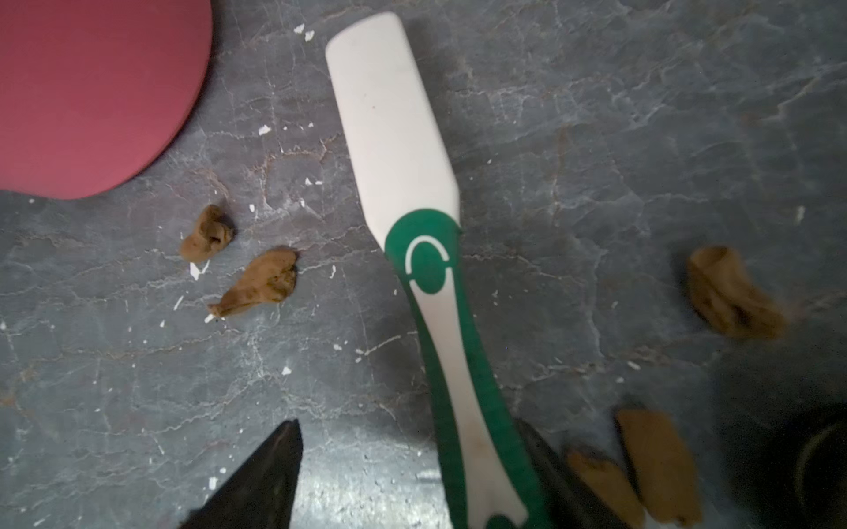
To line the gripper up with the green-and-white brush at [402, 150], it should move three millimetres left and seventy-four millimetres up.
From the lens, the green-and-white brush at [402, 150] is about one hundred fourteen millimetres away.
